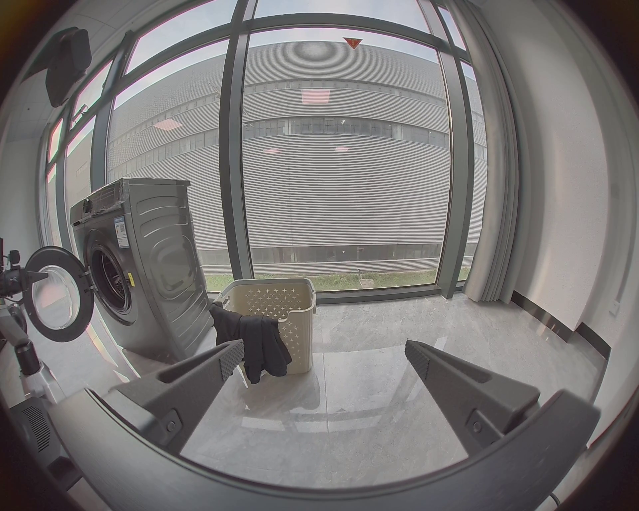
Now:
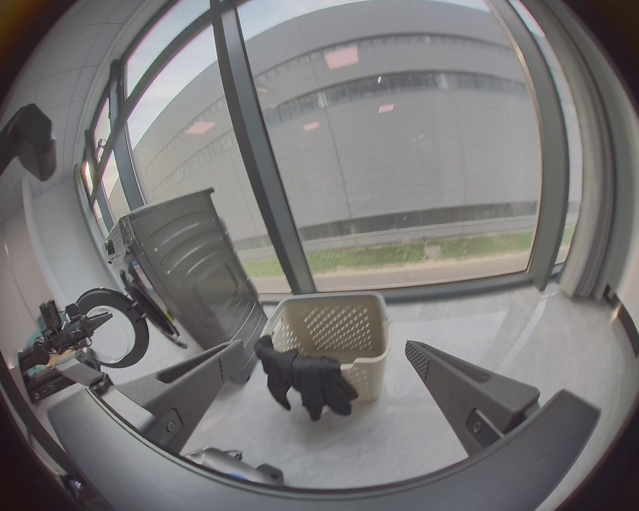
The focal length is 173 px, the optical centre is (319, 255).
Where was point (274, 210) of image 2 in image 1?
[233, 213]
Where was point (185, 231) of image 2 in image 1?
[162, 210]
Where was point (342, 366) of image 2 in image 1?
[280, 320]
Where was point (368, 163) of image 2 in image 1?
[311, 190]
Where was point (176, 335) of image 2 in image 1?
[125, 311]
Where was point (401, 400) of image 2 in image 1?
[329, 371]
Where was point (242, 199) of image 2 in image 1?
[205, 200]
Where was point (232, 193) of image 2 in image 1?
[197, 193]
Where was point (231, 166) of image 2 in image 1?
[202, 170]
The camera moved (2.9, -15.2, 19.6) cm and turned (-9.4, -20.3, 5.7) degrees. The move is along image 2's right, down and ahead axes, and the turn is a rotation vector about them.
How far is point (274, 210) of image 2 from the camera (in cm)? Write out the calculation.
In image 1: (233, 213)
Lens distortion: too large to triangulate
Estimated depth ~ 77.3 cm
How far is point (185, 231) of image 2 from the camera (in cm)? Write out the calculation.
In image 1: (162, 210)
Lens distortion: too large to triangulate
Estimated depth ~ 51.9 cm
